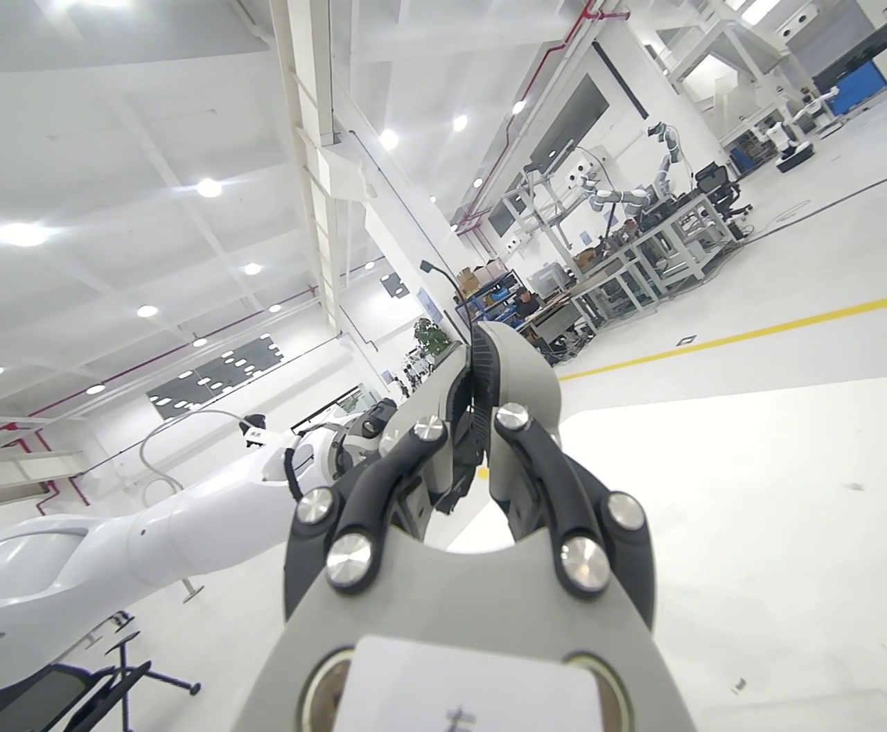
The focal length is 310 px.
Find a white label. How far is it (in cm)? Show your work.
Location: (471, 693)
Endpoints: (345, 684), (596, 684)
Span in pixels = 596 − 345 = 251 px
Actual span ≈ 3.6 cm
Distance = focal length × actual span ÷ span in pixels = 310 × 3.6 ÷ 251 = 4.4 cm
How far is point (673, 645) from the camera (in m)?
0.263
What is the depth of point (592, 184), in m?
3.549
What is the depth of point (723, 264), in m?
3.434
